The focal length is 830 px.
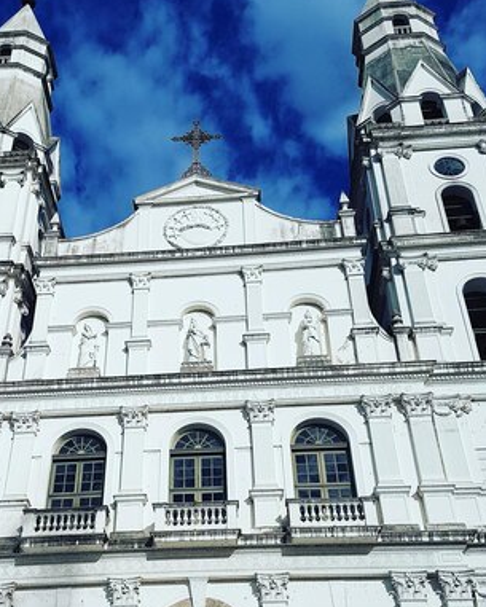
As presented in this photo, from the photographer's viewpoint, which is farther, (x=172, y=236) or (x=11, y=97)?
(x=11, y=97)

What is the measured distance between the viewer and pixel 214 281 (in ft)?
85.7

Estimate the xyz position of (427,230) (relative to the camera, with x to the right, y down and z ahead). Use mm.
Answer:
(5928, -2324, 27366)

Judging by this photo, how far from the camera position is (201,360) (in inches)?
943

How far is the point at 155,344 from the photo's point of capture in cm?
2459

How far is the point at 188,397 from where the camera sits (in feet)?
74.5

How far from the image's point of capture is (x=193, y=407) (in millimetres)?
22537

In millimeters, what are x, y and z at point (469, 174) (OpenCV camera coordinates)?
(7680, -4350, 29191)

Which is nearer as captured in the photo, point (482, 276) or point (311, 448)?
point (311, 448)

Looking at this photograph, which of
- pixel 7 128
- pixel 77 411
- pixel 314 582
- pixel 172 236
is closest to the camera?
pixel 314 582

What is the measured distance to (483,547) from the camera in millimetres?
19720

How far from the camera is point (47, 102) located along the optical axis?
36.8 metres

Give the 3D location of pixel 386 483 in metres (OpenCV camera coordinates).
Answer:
(3.59, 4.52, 20.74)

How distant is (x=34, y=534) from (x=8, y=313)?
27.7ft

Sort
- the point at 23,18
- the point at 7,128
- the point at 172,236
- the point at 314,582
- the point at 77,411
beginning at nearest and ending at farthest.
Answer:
the point at 314,582 < the point at 77,411 < the point at 172,236 < the point at 7,128 < the point at 23,18

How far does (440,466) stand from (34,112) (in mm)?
22052

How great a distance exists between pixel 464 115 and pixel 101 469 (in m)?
18.9

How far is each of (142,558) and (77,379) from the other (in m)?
5.79

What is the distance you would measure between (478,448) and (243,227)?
414 inches

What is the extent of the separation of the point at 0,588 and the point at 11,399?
5.67 metres

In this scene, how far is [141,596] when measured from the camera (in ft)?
62.6

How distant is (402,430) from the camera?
22.0 meters

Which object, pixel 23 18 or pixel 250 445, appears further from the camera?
pixel 23 18
